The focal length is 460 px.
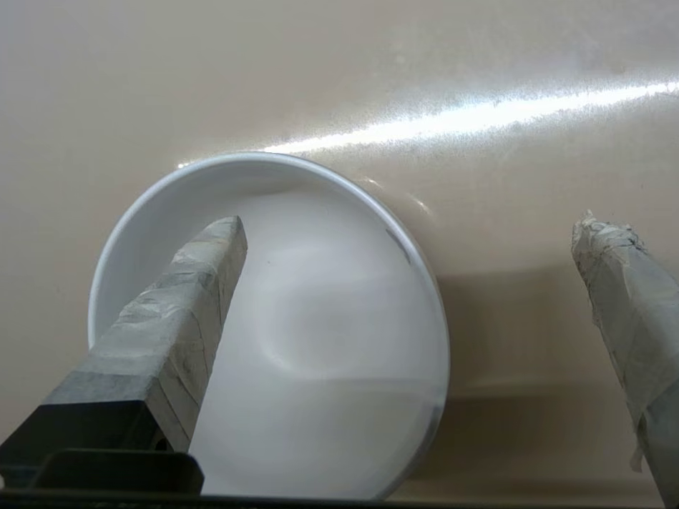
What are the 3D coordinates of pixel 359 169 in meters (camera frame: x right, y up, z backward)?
(0.009, 0.035, -0.188)

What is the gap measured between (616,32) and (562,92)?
2.7 cm

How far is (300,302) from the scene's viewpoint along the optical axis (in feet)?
0.61

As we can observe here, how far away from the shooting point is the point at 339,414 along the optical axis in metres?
0.17

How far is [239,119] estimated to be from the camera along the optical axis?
20.2 cm

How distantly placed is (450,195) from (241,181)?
7.9 centimetres

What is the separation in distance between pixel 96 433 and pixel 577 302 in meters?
0.16

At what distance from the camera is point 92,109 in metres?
0.22

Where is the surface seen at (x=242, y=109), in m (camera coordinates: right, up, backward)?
(-0.041, 0.062, -0.201)

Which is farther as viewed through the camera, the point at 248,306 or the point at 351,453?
the point at 248,306

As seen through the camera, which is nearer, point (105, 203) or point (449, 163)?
point (449, 163)

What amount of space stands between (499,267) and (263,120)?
0.12 m

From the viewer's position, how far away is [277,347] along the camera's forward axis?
7.34 inches

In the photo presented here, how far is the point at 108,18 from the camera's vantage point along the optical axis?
0.709 ft

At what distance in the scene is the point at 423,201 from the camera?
0.18m

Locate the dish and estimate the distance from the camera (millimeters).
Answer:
(316, 341), 184 millimeters

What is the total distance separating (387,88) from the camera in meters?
0.18
